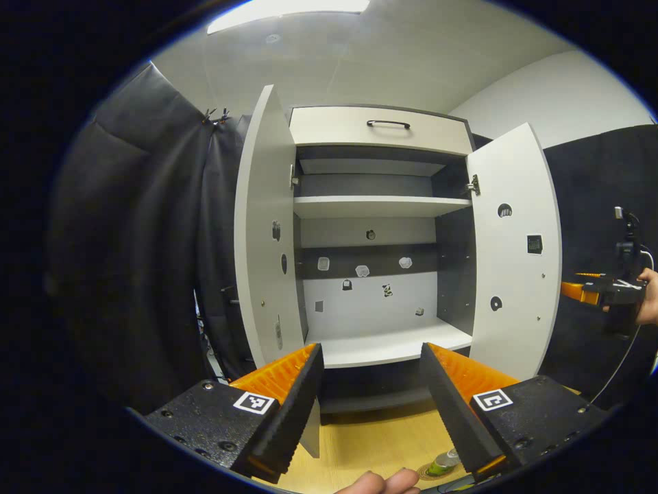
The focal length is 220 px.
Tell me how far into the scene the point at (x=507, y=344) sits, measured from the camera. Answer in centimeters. Roughly 31.6 centimeters from the viewpoint.
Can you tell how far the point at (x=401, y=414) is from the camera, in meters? That's 0.518 meters.
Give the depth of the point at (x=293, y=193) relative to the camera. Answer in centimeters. The camera is 49.2 centimeters from the point at (x=293, y=193).
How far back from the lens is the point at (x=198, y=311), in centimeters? Maybe 74.7 centimeters.
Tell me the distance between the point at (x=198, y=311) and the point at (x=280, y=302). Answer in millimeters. I'd say 651 millimeters.
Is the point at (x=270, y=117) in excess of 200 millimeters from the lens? yes
